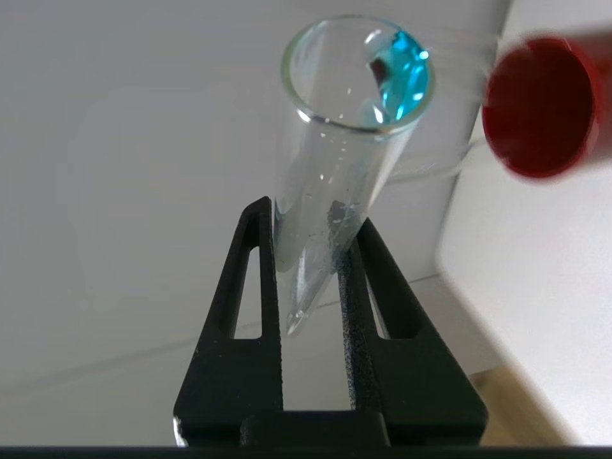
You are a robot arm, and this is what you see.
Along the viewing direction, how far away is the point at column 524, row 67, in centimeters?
26.1cm.
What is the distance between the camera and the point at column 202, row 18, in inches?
11.4in.
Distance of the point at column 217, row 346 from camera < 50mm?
No.
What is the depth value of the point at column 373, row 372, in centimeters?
7.6cm.
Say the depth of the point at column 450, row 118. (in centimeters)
42.6cm.
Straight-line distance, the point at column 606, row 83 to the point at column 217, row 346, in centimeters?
22.8cm.
